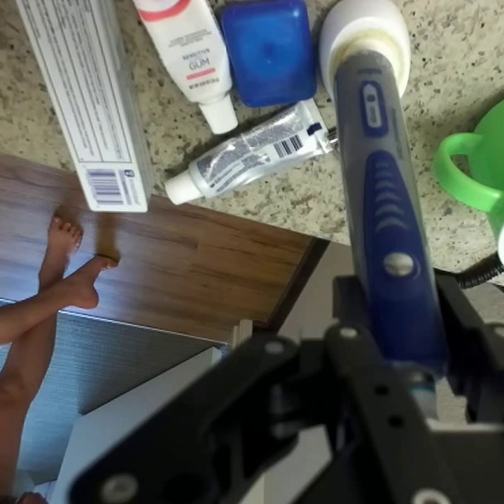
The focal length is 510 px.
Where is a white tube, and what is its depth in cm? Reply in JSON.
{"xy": [178, 19], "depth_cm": 24.9}
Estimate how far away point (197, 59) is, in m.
0.26
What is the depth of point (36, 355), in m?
1.41
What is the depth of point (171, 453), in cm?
8.8
